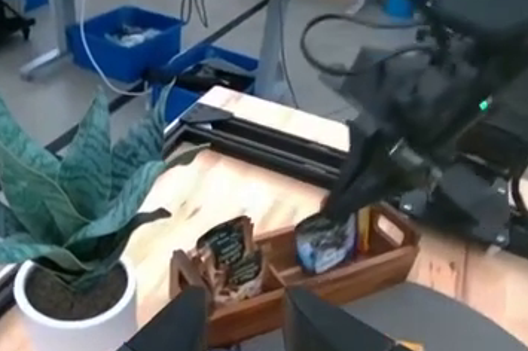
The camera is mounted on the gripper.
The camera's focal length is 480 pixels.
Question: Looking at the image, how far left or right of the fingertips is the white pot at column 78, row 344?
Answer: Left 4 in.

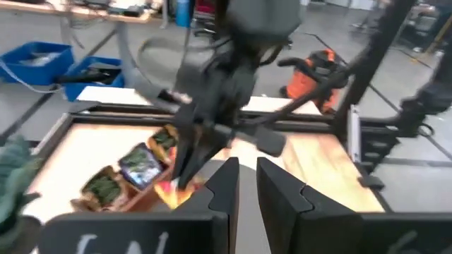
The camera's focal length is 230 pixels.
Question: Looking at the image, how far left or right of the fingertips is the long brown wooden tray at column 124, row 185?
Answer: Left 7 in.

